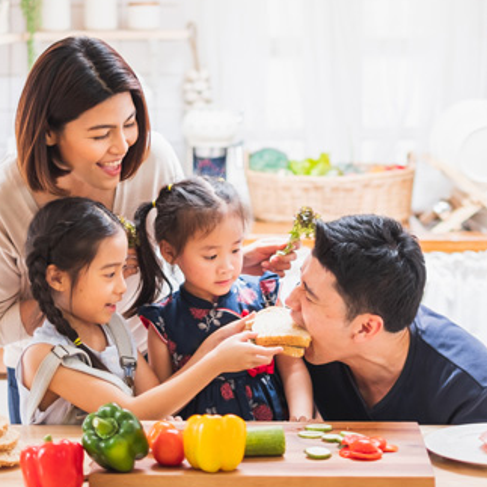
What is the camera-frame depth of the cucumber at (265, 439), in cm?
178.7
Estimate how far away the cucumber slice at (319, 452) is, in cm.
178.7
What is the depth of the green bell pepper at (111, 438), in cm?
171.9
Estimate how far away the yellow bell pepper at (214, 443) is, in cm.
172.9
